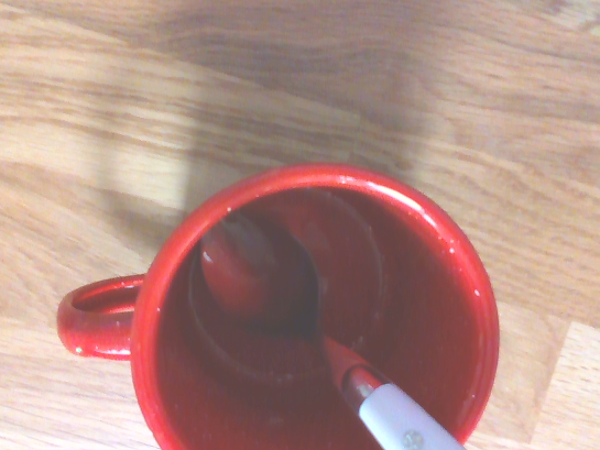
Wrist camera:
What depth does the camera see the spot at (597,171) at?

9.5 in from the camera.

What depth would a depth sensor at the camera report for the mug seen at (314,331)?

About 8.8 in.

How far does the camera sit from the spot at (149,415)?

Looks like 6.0 in.

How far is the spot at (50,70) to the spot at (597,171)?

7.5 in

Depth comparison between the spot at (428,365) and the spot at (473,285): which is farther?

The more distant is the spot at (428,365).

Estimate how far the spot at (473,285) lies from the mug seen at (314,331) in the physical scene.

That's roughly 3.0 in.

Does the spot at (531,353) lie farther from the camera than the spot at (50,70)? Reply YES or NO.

YES

